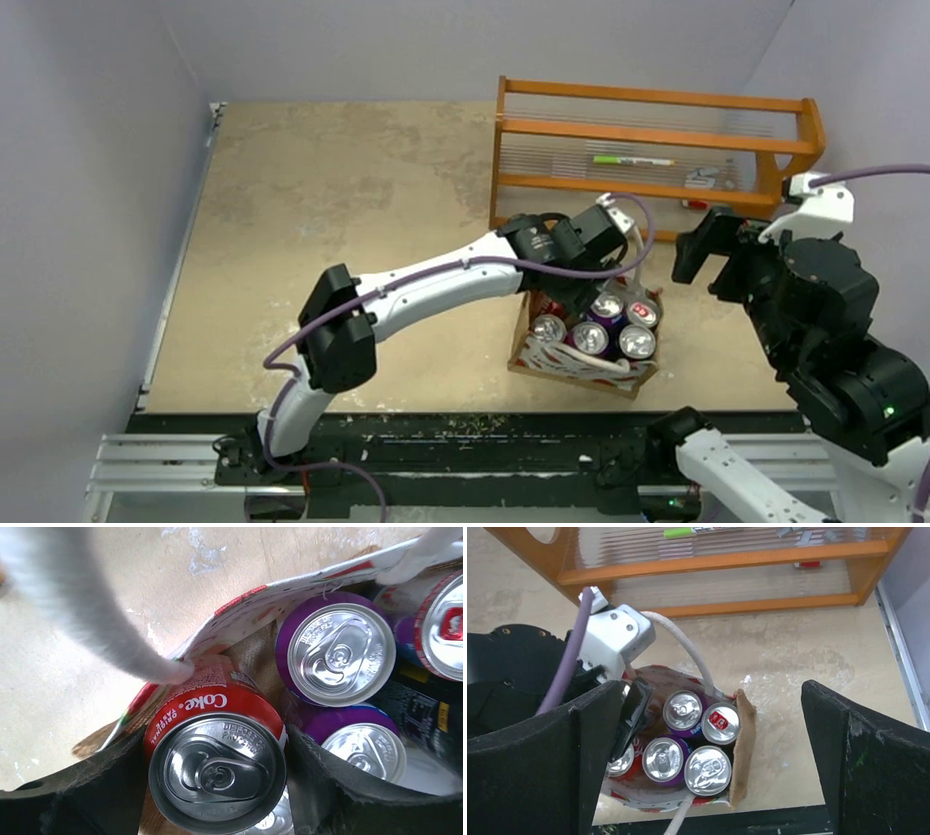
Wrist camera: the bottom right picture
(1) Which direction and how far sideways to align the fingertips with the rack at [724, 559], in cm? Just the number. Use signs: + is right.
Solution: 1.6
(2) If the end effector travels 70 centimeters straight along where it's pointed, does it stop short of the rack at [724, 559]?
Solution: No.
